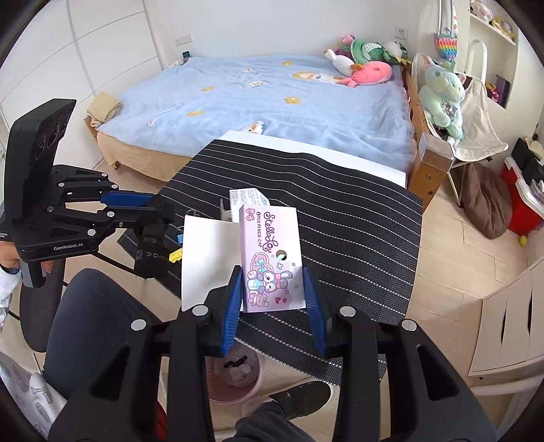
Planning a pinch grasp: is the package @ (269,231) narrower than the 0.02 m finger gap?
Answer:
No.
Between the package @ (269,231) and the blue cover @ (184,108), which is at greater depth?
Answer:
The blue cover.
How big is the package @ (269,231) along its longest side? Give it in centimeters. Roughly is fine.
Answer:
~6 cm.
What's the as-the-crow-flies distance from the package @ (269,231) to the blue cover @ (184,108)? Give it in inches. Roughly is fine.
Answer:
~34 in.
